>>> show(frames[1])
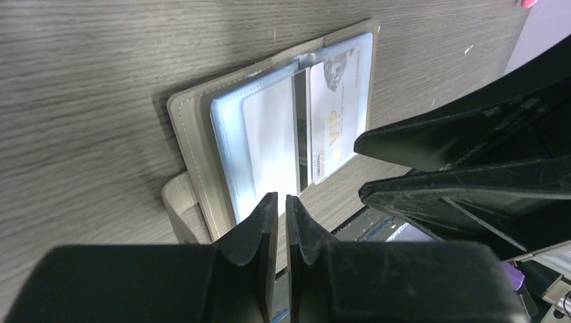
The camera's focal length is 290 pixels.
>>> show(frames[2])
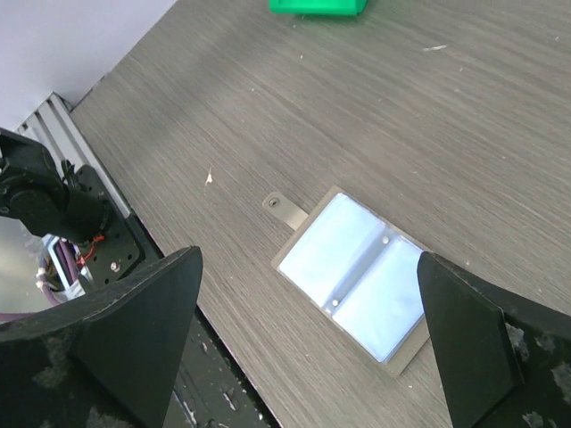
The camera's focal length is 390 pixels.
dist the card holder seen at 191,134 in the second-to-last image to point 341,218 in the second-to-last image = 21.0 centimeters
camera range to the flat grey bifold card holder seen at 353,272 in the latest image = 34.3 centimeters
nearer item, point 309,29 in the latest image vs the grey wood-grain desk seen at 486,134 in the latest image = the grey wood-grain desk seen at 486,134 in the latest image
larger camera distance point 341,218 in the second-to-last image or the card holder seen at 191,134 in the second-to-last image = point 341,218 in the second-to-last image
